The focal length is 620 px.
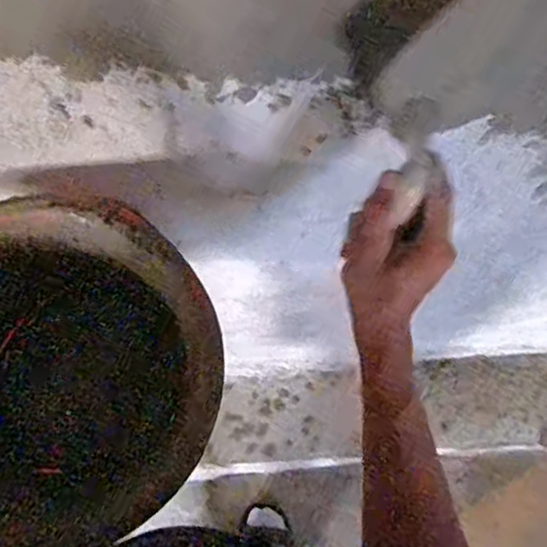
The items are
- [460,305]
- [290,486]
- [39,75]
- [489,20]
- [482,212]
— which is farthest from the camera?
[290,486]

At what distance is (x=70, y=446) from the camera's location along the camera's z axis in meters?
0.50

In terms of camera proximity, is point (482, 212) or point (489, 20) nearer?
point (489, 20)

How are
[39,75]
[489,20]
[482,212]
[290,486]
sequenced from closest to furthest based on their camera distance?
[489,20]
[39,75]
[482,212]
[290,486]

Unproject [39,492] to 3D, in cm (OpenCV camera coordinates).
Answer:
(-18.3, 17.0, 49.0)

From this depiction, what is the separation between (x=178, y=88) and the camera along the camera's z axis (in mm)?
469

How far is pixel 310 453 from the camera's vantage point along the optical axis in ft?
4.55

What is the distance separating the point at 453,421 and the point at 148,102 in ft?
3.68

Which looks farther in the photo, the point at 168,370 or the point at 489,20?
the point at 168,370

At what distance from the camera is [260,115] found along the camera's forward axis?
0.51 metres

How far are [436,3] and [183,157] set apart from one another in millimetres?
259

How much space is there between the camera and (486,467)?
1436 millimetres

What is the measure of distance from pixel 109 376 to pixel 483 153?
1.317ft

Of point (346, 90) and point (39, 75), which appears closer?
point (39, 75)

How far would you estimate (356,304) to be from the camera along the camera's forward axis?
0.48 metres

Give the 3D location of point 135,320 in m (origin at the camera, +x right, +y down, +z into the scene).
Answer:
(-0.118, 0.040, 0.529)

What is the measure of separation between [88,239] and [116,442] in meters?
0.17

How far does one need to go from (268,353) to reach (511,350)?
52.9 centimetres

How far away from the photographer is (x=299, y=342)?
1.38 meters

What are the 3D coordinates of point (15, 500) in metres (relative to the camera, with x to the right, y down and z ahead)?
(-0.199, 0.173, 0.481)

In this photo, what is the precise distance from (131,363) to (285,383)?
893 mm

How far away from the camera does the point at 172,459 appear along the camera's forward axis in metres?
0.50

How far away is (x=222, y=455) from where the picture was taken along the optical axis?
1356mm
